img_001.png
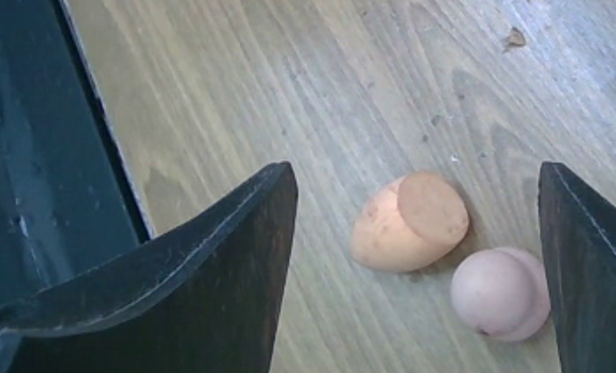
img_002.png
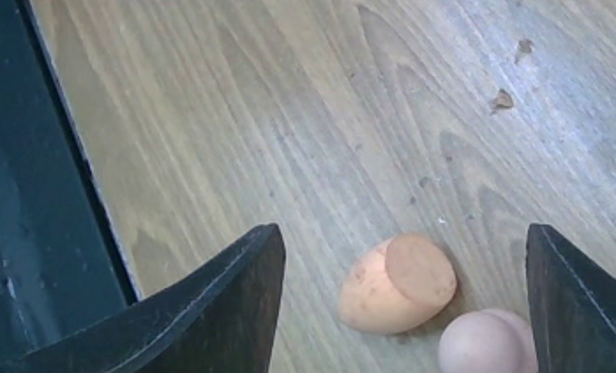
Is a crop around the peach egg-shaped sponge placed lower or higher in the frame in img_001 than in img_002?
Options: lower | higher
higher
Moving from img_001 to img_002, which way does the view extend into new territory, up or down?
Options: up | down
up
